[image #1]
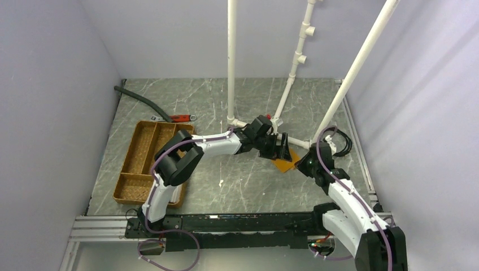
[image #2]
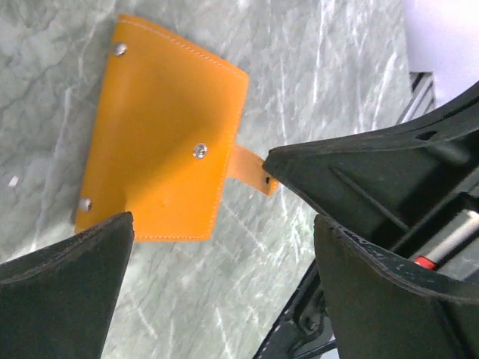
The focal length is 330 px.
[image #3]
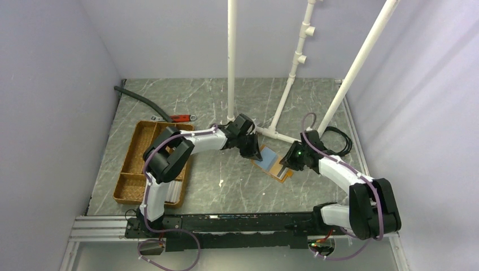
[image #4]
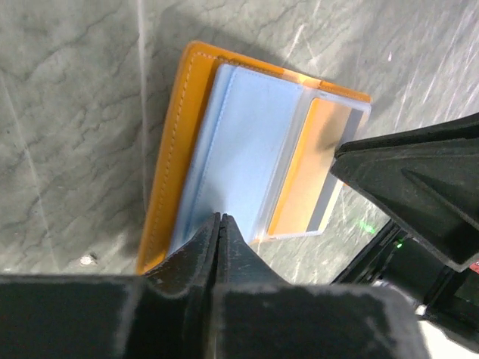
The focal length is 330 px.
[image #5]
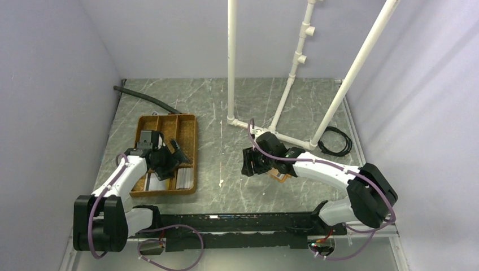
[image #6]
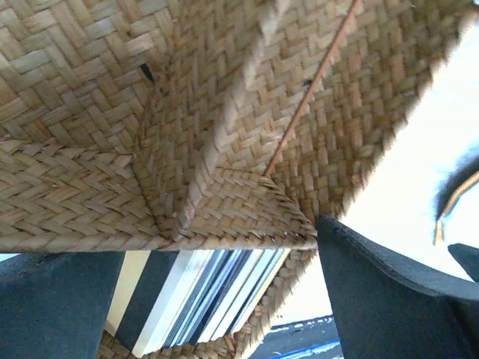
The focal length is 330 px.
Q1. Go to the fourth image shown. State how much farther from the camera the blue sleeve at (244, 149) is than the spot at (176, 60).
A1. Roughly 0.9 inches.

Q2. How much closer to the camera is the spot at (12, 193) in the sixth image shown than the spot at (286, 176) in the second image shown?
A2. 3.1 inches.

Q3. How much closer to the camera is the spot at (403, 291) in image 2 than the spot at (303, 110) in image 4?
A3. 3.9 inches.

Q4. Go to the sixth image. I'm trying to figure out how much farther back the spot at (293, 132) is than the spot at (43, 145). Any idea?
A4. Roughly 1.7 inches.

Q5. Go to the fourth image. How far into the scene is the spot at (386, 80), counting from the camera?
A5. Roughly 9.3 inches.

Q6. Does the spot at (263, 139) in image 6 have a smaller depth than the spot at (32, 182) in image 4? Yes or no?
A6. No.

